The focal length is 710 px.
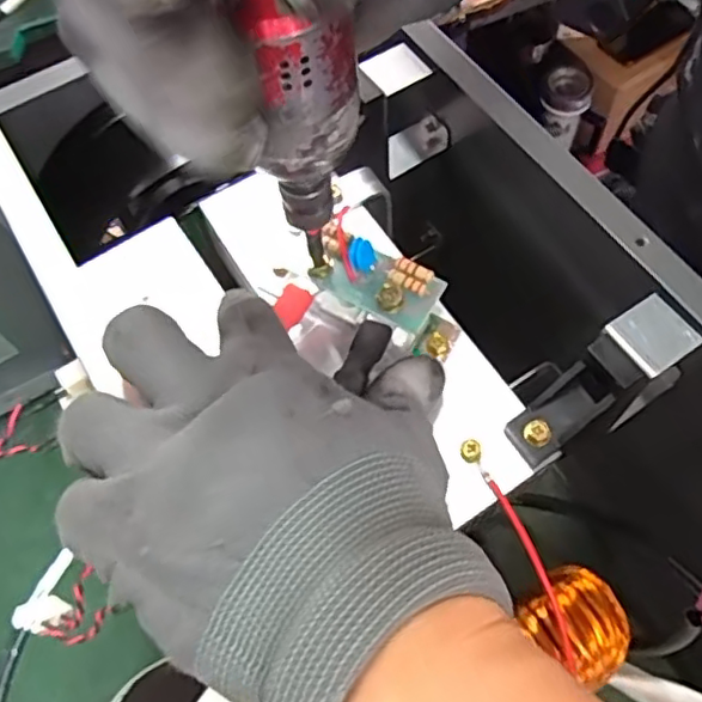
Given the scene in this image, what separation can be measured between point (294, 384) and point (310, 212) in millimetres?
63

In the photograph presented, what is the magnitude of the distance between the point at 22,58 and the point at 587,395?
68.7 cm

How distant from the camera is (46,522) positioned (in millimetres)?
480

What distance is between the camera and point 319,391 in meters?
0.218

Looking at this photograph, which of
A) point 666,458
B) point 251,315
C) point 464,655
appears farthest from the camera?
point 666,458

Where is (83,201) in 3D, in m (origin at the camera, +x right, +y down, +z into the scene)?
(-0.148, -0.084, 0.388)

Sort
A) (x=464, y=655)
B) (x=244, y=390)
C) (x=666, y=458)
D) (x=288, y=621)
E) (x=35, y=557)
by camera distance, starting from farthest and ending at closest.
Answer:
1. (x=35, y=557)
2. (x=666, y=458)
3. (x=244, y=390)
4. (x=288, y=621)
5. (x=464, y=655)

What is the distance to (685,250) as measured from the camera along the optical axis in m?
0.303

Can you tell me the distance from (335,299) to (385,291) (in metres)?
0.023

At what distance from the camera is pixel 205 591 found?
0.642 feet

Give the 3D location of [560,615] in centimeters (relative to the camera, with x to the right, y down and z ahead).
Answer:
(7.9, 9.8, 27.7)

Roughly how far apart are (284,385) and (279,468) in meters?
0.028

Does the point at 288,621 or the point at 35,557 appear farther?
the point at 35,557

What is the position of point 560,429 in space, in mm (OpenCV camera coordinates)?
(80, 29, 273)

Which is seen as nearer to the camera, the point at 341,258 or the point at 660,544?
the point at 341,258

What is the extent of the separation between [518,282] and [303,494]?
0.988 ft

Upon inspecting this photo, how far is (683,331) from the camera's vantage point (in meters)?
0.260

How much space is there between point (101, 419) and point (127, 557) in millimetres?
43

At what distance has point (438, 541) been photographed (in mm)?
188

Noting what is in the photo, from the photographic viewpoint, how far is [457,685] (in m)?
0.159

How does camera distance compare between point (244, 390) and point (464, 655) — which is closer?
point (464, 655)

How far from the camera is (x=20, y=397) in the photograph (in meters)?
0.511

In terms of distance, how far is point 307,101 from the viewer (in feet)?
0.582
